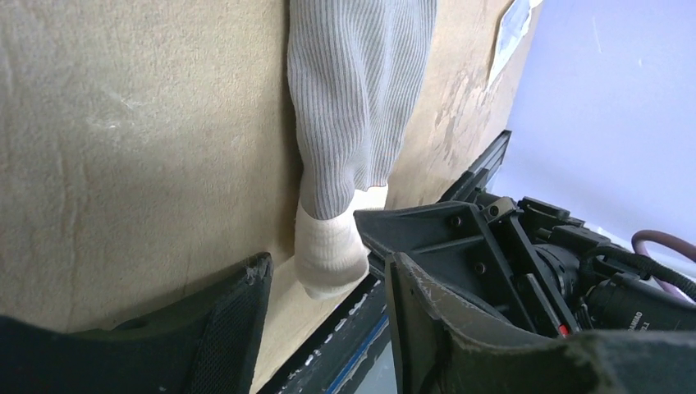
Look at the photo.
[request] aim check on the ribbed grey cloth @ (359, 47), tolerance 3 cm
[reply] no
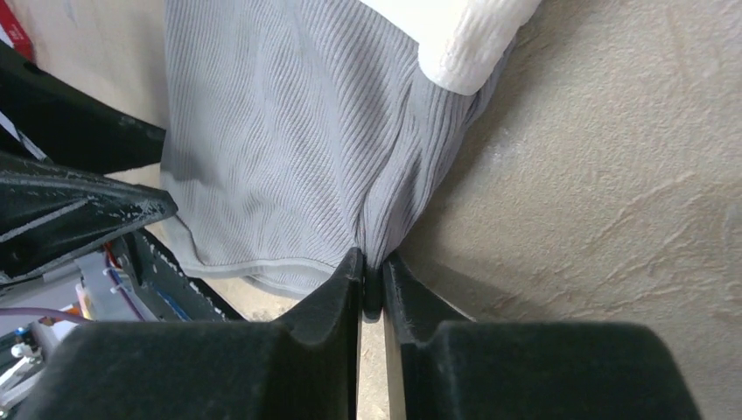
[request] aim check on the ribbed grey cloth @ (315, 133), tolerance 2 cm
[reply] no
